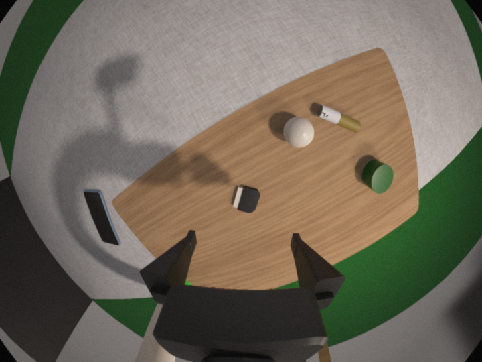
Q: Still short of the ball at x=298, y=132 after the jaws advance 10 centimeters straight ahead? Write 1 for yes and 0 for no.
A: 0
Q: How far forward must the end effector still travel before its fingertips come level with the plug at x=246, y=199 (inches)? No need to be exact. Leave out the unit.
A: 4
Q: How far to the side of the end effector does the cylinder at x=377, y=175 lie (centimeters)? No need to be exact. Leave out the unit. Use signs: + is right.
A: +20
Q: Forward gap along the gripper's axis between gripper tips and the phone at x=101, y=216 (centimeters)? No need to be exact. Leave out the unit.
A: 11
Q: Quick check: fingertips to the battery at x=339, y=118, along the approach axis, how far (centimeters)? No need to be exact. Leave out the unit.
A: 9
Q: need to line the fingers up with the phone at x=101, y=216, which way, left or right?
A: left
